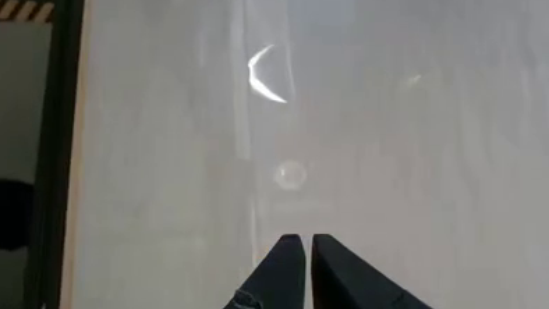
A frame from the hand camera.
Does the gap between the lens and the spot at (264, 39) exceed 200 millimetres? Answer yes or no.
Yes.
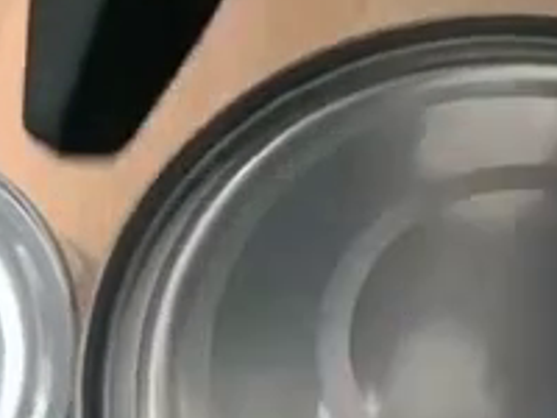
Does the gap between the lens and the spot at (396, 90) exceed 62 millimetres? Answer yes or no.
Yes.
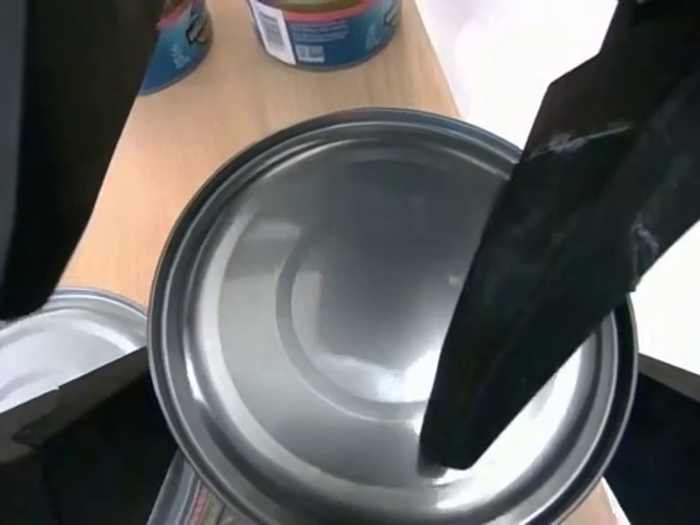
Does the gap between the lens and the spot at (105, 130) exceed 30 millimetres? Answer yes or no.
Yes.
